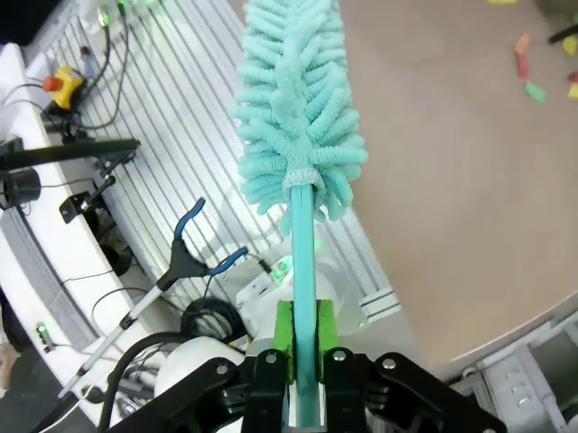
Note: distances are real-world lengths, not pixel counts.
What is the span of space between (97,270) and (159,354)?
0.757ft

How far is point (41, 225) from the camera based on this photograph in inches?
25.18

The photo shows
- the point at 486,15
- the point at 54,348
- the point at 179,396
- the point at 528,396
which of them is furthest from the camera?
the point at 528,396

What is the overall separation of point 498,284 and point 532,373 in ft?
4.083

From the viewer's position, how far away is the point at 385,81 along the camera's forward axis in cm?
38.6

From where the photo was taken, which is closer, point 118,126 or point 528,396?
point 118,126

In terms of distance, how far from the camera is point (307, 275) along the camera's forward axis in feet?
0.424

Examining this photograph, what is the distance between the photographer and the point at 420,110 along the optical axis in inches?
15.19

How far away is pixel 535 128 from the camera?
0.350 meters

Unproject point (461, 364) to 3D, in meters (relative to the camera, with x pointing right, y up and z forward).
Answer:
(0.892, -0.721, 1.379)

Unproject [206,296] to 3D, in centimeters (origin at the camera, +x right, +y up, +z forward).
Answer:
(-17.9, -16.4, 70.2)

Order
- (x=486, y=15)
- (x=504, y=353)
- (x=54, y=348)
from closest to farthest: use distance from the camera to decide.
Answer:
(x=486, y=15) → (x=54, y=348) → (x=504, y=353)

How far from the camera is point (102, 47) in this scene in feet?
1.912

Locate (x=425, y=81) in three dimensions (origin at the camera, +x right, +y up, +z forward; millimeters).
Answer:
(183, 186, 373)

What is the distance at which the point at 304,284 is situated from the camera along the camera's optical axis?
0.129 metres

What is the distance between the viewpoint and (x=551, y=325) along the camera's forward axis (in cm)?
121.0

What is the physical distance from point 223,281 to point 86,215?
346mm

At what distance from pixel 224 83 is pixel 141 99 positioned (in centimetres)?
19.5

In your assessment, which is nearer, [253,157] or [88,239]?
[253,157]

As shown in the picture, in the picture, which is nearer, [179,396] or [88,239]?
[179,396]

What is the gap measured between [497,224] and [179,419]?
18.33 inches

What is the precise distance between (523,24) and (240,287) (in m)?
0.700

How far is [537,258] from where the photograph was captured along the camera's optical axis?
0.395 m
